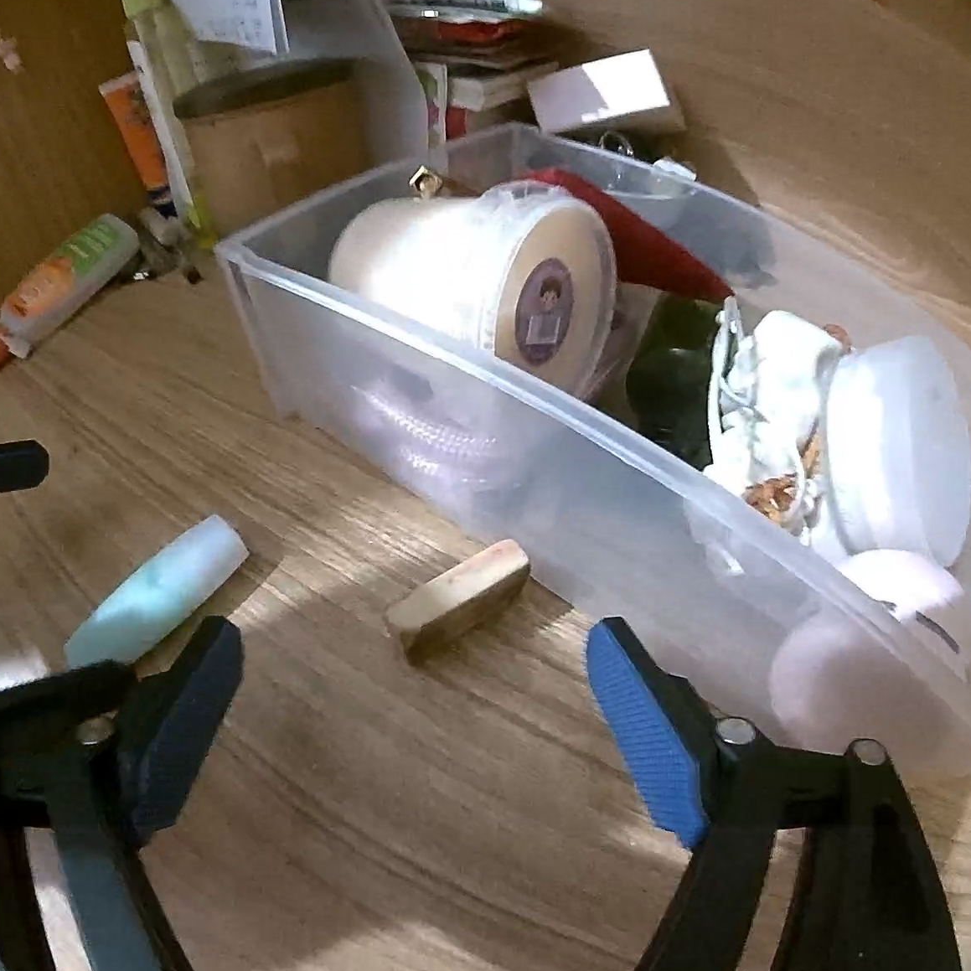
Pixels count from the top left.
Taking its longest dimension, the wooden block measures about 3.9 cm.
